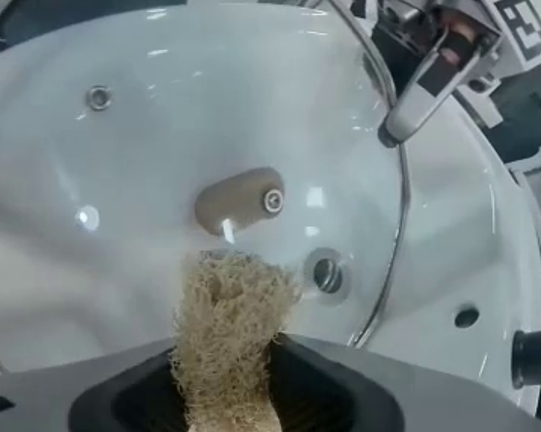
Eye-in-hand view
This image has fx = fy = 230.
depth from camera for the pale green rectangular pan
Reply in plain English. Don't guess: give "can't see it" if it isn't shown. can't see it
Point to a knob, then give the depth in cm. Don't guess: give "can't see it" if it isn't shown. (239,200), 14.7cm
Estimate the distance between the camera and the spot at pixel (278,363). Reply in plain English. The spot at pixel (278,363) appears at a camera distance of 8.4cm.
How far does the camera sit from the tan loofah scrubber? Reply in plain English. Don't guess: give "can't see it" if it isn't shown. In this image, the depth of the tan loofah scrubber is roughly 8.0cm.
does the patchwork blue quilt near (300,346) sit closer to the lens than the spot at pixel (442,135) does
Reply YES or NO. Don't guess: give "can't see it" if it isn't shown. can't see it
